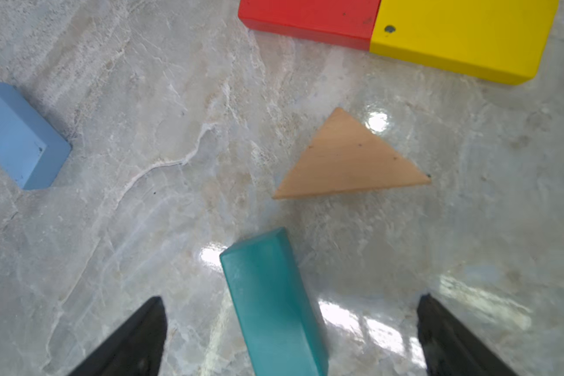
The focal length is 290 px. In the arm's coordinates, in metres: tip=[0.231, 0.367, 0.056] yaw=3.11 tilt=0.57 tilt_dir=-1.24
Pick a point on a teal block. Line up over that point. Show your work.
Teal block: at (274, 314)
Where the gripper would land: (318, 268)
Error right in the picture ≈ -0.017 m
Error up in the picture ≈ -0.015 m
Picture right, in the arm's axes = (cos(yaw), sin(yaw)) = (cos(3.11), sin(3.11)) = (-1.000, 0.032)
Picture up, in the arm's axes = (-sin(yaw), cos(yaw)) = (-0.032, -1.000)
Move = error right × picture right + error up × picture up = -0.017 × (-1.000, 0.032) + (-0.015) × (-0.032, -1.000) = (0.017, 0.014) m
Goal = tip + move = (0.231, 0.367) + (0.017, 0.014) = (0.248, 0.381) m
Length of the move = √(0.017² + 0.014²) = 0.022 m
Already lined up (within 0.02 m)? 0.022 ≥ 0.02, so no
